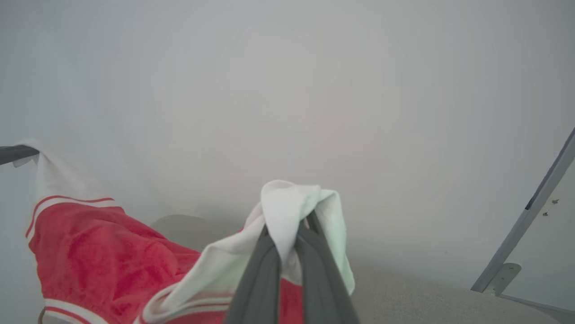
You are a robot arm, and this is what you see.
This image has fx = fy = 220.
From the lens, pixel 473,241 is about 524 mm away.
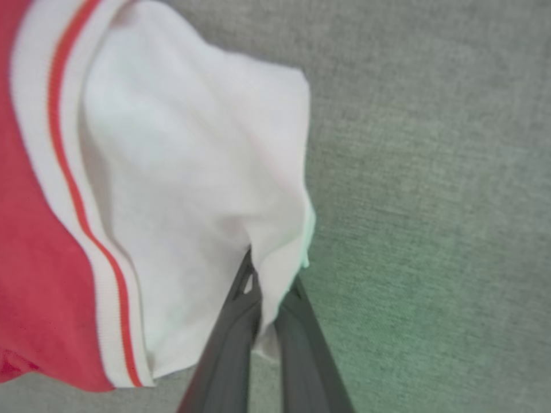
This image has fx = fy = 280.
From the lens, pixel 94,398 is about 131 mm away.
